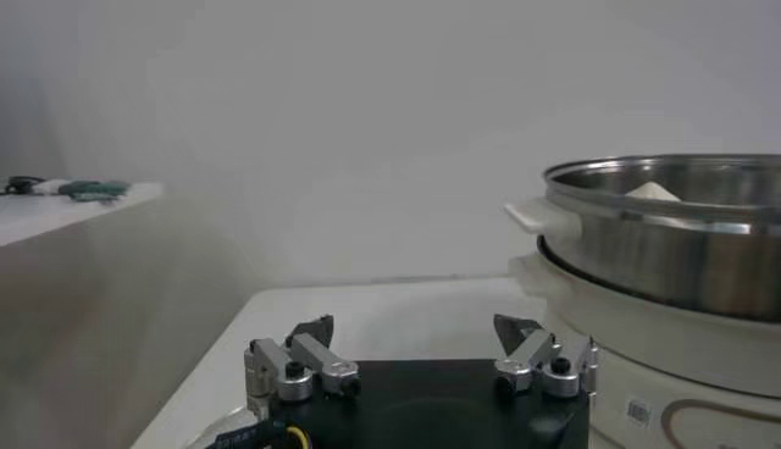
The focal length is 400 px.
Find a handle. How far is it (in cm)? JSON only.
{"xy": [541, 217], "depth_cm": 33.4}
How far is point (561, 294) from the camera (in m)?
0.339
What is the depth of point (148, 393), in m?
0.789
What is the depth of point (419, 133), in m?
0.648
